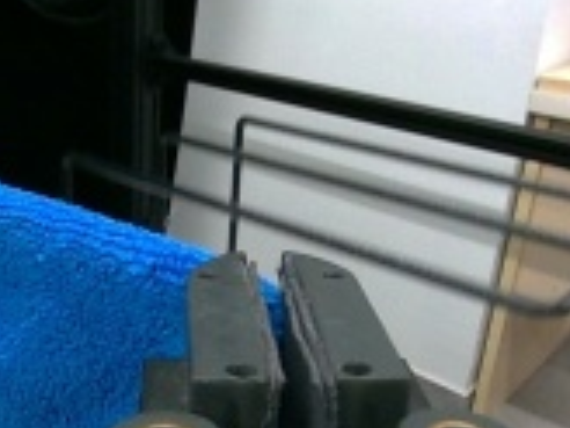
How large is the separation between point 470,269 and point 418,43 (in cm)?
44.7

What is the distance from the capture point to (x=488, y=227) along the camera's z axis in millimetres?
1490

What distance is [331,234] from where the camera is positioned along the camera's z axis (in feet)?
5.600

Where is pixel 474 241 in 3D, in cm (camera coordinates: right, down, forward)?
(36.2, 5.7, 151.7)

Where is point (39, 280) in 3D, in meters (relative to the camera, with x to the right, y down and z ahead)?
(-0.051, 0.014, 0.153)

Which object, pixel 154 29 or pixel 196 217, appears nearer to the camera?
pixel 154 29

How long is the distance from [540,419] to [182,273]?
5.639 ft

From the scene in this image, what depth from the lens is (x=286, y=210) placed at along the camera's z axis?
69.80 inches

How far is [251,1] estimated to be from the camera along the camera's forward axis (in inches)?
66.36

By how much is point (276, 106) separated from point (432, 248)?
1.538 ft

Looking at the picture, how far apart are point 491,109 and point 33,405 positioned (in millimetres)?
1352

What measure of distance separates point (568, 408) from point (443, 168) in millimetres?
645

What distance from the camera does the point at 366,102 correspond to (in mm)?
1245

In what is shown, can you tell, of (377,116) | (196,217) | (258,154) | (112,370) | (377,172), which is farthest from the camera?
(196,217)

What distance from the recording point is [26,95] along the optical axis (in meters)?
1.553

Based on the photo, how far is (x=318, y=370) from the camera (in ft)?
0.263

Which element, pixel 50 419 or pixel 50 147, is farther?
pixel 50 147

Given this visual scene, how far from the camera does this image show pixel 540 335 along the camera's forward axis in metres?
1.801

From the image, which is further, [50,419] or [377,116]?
[377,116]

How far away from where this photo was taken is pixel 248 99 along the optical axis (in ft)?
5.773

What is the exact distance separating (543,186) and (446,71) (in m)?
0.274

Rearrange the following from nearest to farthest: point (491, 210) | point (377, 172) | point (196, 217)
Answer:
point (491, 210) < point (377, 172) < point (196, 217)

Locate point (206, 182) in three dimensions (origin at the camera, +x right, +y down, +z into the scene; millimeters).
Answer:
(-199, -76, 1885)
